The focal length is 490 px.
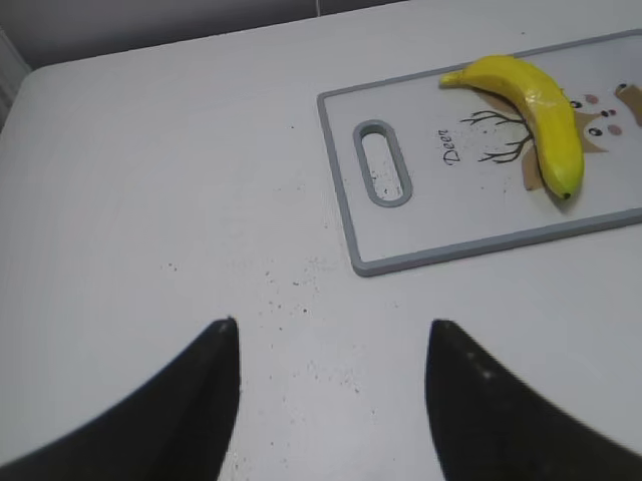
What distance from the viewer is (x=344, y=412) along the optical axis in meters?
0.339

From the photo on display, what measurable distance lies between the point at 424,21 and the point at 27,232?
0.484 meters

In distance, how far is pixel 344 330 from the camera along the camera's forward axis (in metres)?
0.373

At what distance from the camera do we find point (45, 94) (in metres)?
0.593

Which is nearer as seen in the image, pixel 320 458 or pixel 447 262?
pixel 320 458

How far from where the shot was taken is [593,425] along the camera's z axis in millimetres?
315

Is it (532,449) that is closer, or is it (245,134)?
(532,449)

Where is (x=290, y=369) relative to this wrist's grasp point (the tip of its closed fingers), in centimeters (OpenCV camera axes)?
(-2.7, 7.3, 24.1)

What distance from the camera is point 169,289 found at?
41.3 cm

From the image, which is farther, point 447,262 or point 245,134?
point 245,134

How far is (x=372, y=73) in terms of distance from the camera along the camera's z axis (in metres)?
0.542

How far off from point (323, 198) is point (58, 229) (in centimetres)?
25.1

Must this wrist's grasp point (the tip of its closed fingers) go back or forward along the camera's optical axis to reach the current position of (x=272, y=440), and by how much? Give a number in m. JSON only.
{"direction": "forward", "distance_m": 0.214}

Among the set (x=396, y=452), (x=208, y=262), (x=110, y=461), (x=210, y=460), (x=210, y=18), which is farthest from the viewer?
(x=210, y=18)

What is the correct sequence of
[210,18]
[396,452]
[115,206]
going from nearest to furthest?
[396,452] → [115,206] → [210,18]

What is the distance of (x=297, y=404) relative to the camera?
34.6cm

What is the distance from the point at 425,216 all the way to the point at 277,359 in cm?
16.8

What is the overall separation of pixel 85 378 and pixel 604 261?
405mm

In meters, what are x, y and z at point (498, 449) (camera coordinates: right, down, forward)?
(0.027, 0.034, 0.076)

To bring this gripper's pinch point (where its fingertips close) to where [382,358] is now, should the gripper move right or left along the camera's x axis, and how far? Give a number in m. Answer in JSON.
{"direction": "right", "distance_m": 0.040}

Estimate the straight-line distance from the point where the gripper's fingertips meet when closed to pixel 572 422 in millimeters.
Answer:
56

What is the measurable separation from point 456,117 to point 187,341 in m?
0.319

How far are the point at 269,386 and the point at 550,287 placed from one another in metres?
0.221

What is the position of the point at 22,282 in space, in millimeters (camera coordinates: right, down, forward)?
(-265, 50, 436)

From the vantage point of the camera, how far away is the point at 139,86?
0.579 metres

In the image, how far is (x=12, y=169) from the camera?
52.3cm

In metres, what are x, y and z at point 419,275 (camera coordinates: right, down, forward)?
(0.076, 0.039, 0.392)
